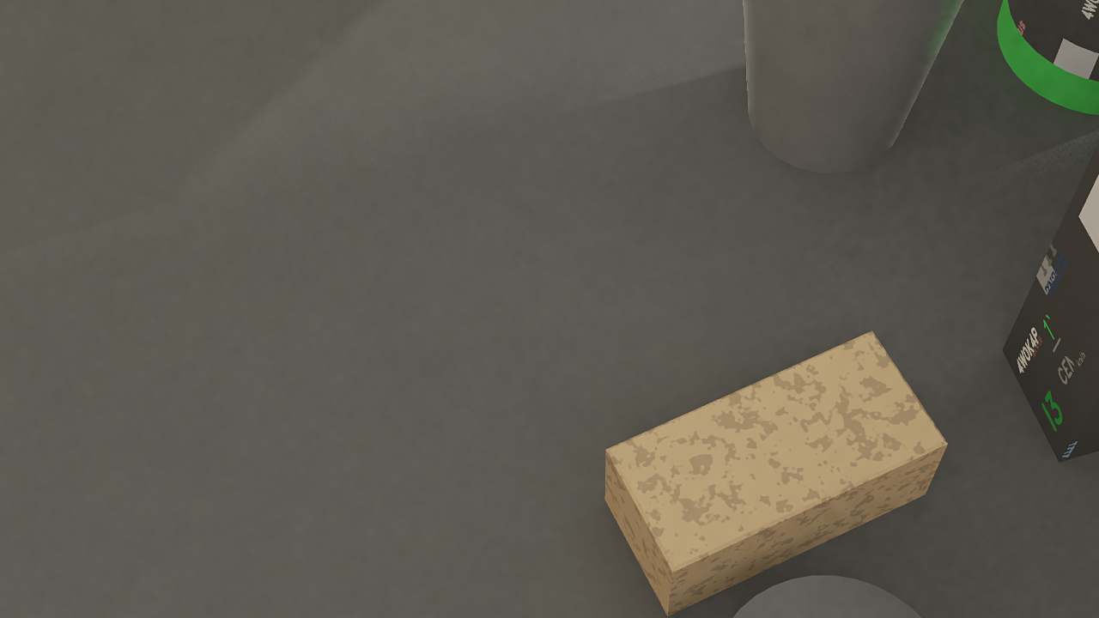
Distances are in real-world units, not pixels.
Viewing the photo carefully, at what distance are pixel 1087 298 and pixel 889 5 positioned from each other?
8.5 cm

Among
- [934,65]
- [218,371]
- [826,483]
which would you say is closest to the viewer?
[826,483]

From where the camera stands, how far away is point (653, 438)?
38.7 cm

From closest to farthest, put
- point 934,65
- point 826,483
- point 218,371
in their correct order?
point 826,483 → point 218,371 → point 934,65

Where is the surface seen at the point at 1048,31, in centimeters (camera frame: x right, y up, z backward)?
(14.3, 8.0, -45.7)

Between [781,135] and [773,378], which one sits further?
[781,135]

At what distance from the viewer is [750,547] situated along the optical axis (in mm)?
382

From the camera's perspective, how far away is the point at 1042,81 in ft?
1.549

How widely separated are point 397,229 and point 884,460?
0.516 feet

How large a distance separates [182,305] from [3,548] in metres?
0.082

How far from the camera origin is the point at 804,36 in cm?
40.7

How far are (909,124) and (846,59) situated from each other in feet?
0.231

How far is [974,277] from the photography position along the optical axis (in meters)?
0.445

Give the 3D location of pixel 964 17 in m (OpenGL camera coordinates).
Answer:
(0.129, 0.090, -0.493)

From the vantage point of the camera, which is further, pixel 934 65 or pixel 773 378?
pixel 934 65

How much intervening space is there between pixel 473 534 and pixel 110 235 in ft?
0.467

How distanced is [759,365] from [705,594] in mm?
69

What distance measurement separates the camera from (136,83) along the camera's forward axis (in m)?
0.487

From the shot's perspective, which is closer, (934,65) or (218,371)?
(218,371)

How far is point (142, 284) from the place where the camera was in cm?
45.1

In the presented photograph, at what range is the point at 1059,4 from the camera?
446 millimetres

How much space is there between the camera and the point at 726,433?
38.7 centimetres

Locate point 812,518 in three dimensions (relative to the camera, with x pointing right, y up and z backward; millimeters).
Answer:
(64, -51, -385)
